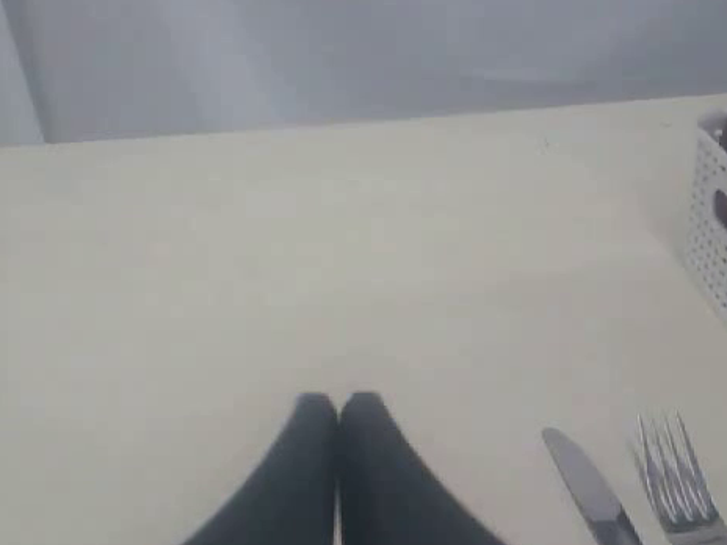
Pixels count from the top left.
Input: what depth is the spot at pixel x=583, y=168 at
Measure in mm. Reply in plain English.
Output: About 621 mm from the camera.
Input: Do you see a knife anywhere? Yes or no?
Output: yes
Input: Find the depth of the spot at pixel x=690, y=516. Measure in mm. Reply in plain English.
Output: It's roughly 345 mm from the lens.
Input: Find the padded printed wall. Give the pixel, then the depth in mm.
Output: This image doesn't seem to have a padded printed wall in it.
